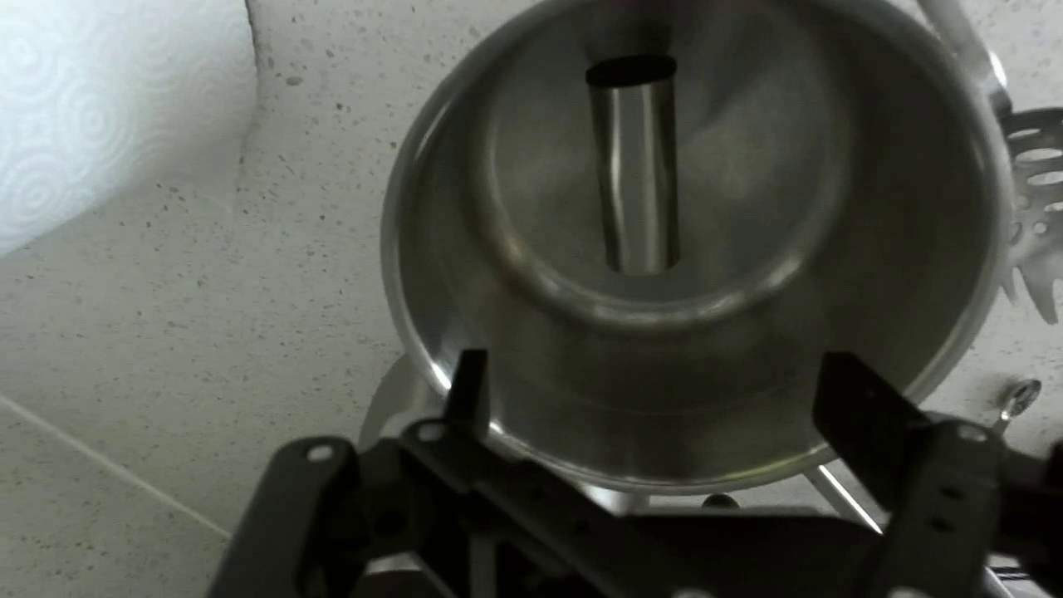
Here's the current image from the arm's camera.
Prompt: what length is the metallic cylinder at (638, 183)
No need to be exact.
Response: 8 cm

Prompt: From where this photo was taken, how far away is the paper towel roll at (108, 100)? No need to be exact.
Response: 18 cm

Prompt: Tell me if the metallic cylinder at (638, 183) would slide into a 1 cm opening without touching the sides. Answer yes or no.
Response: no

Prompt: Tell me how far into the scene the slotted serving fork at (1035, 248) sits, measured from the camera. No need to be exact.
Response: 25 cm

